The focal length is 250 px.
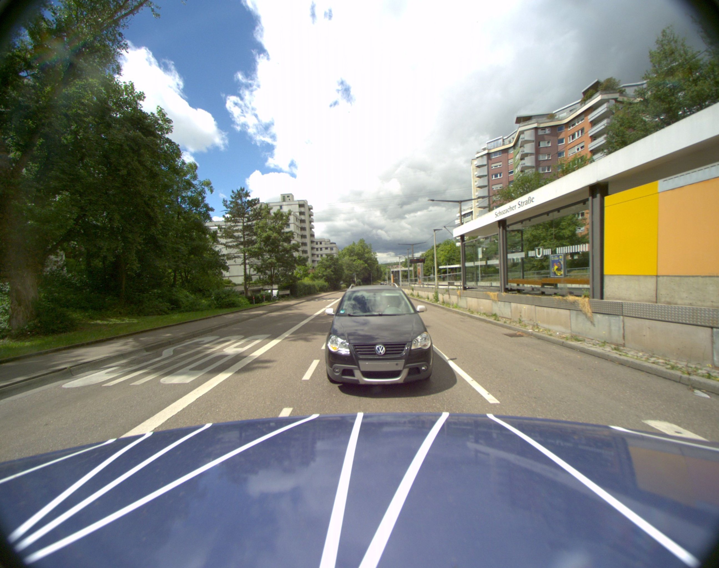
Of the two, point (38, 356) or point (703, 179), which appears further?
point (38, 356)

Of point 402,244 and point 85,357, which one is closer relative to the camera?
point 85,357

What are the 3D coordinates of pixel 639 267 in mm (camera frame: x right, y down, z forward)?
(4892, -345, 4439)

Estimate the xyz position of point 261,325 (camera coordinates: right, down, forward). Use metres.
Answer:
(-4.32, 1.68, 10.94)

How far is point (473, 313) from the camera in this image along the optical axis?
35.9 ft

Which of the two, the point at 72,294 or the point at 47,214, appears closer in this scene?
the point at 47,214

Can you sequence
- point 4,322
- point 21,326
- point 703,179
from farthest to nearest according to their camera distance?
point 4,322 > point 21,326 > point 703,179

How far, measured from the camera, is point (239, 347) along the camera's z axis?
283 inches

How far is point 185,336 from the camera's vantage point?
8247 mm

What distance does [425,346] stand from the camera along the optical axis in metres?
3.56

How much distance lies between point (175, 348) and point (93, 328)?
247 inches

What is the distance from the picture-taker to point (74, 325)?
8.69m

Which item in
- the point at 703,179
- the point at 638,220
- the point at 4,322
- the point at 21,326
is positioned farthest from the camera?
the point at 4,322

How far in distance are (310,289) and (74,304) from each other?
23.5 m

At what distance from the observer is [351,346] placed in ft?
11.6

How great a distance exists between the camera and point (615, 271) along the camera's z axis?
4.86 metres

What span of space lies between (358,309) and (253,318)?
8.83 m

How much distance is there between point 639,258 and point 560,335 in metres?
2.54

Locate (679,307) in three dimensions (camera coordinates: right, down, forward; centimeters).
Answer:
(491, 31, 389)

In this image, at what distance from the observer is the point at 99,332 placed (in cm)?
848

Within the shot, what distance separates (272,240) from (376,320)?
24579mm

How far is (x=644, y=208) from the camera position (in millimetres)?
4288

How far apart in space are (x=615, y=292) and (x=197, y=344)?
10446 mm
